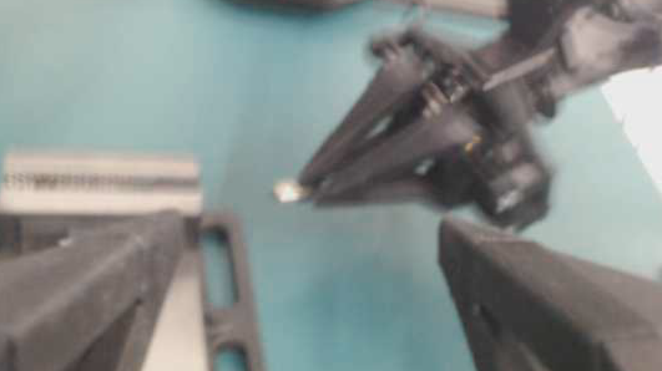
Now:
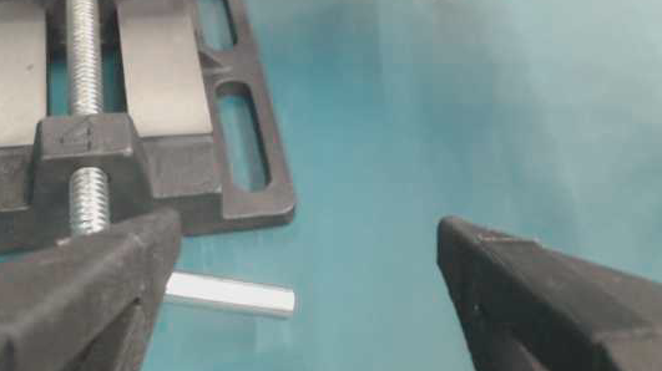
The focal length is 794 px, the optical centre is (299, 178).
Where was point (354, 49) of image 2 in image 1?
[345, 310]
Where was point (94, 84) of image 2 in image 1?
hidden
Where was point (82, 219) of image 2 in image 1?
out of view
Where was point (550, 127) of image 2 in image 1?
out of view
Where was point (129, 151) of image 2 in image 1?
out of view
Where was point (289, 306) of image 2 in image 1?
out of view
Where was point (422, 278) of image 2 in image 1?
out of view
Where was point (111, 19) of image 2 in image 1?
hidden
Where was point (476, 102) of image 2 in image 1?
out of view
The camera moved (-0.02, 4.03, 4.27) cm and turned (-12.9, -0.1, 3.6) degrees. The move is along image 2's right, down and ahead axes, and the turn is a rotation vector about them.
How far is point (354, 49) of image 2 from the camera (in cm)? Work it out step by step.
Match in image 1: (345, 310)
Lens distortion: small
Corrected for the turn = (345, 310) rotated by (12.9, 0.1, -3.6) degrees = (348, 127)
Parallax in y = 127 - 49 = 78 px
Pixels from centre = 127 - 178 = -51 px
Depth = (focal length * move down - pixels from centre * move ahead) / parallax = (794 * 4.03 - (-51) * 4.27) / 78 = (3199.82 - (-217.77)) / 78 = 3417.59 / 78 = 43.8 cm
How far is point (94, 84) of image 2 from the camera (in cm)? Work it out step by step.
Match in image 1: hidden, so can't triangulate
Depth: about 32.1 cm
